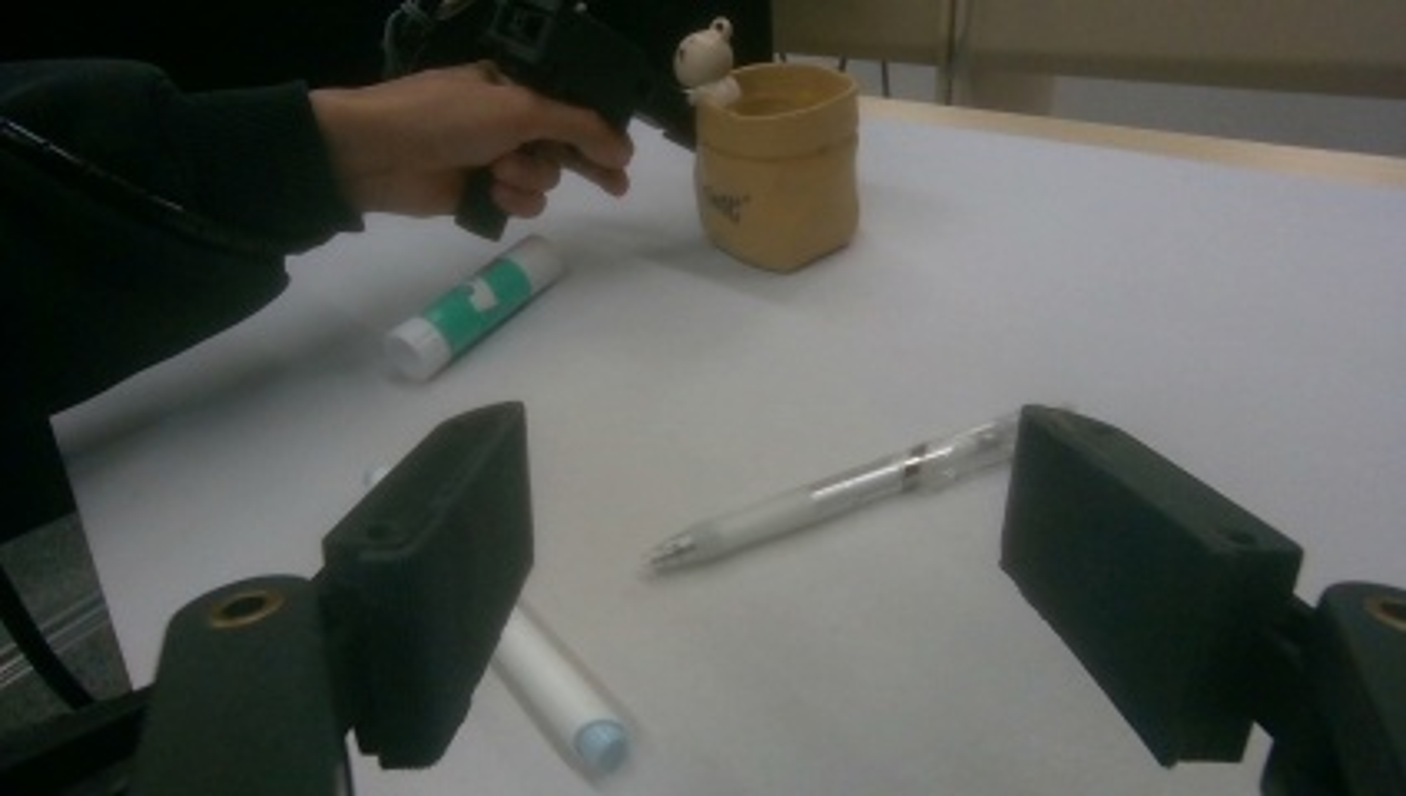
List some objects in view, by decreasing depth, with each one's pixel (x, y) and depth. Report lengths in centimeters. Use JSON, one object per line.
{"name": "green glue stick", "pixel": [462, 316], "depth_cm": 32.8}
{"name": "clear pen", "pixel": [930, 465], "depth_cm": 22.8}
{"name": "white marker", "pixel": [558, 698], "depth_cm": 18.2}

